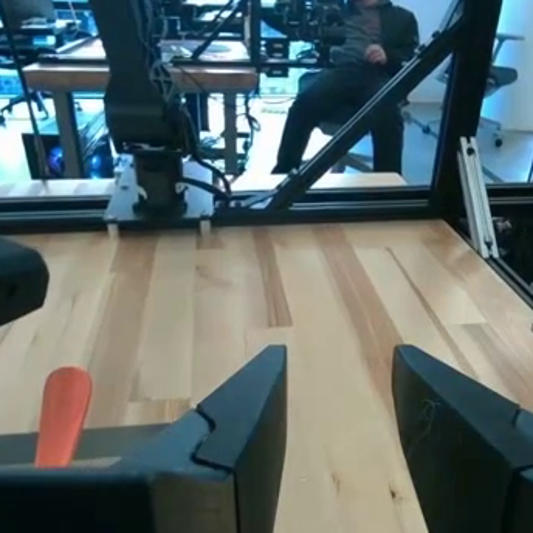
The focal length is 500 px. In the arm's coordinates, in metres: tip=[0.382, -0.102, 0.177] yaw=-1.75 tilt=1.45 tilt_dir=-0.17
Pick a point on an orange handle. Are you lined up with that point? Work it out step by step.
Orange handle: at (68, 381)
Spot straight below the gripper: below the picture
Error right in the picture ≈ -0.109 m
Error up in the picture ≈ 0.079 m
Picture right, in the arm's axes = (cos(yaw), sin(yaw)) = (cos(-1.75), sin(-1.75)) = (-0.178, -0.984)
Picture up, in the arm's axes = (-sin(yaw), cos(yaw)) = (0.984, -0.178)
Move = error right * picture right + error up * picture up = -0.109 * (-0.178, -0.984) + 0.079 * (0.984, -0.178) = (0.097, 0.093) m
Target = tip + move = (0.382, -0.102) + (0.097, 0.093) = (0.479, -0.009) m
Distance to move = sqrt(0.097^2 + 0.093^2) = 0.134 m
Lined up (within 0.02 m)? 0.134 >= 0.02, so no
